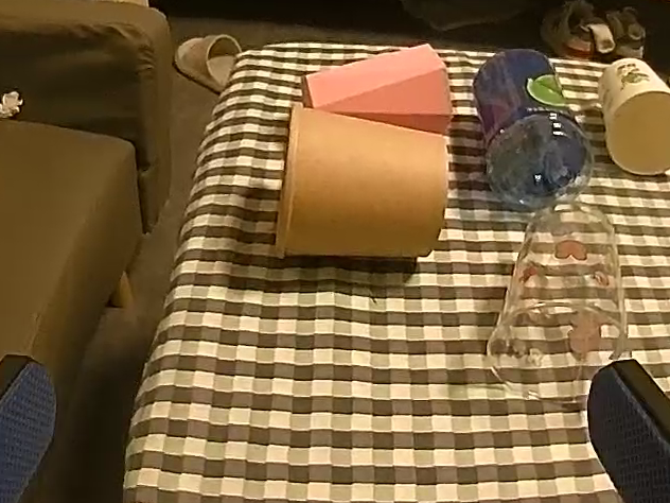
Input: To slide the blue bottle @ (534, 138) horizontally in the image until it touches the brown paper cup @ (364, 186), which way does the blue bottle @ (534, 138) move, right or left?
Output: left
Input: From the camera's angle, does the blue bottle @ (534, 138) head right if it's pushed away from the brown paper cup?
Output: yes
